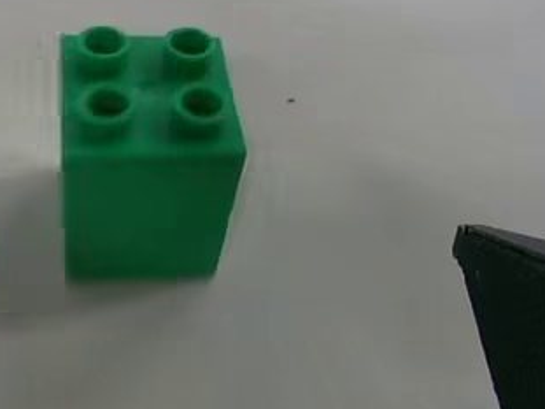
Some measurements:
Along the viewing direction, how far away is the point at (235, 139), in centimeters?

12.0

the depth at the green cube @ (148, 151), in centimeters?

11.5

Estimate the distance between the camera and the point at (86, 185). [centimeters]

11.7

